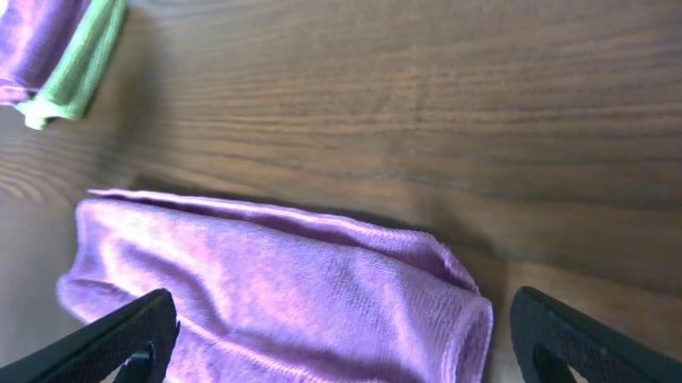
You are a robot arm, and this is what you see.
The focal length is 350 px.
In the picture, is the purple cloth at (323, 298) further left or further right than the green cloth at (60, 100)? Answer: right
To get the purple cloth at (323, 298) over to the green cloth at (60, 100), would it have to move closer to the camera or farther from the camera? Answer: farther
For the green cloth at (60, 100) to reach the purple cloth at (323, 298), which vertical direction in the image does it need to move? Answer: down
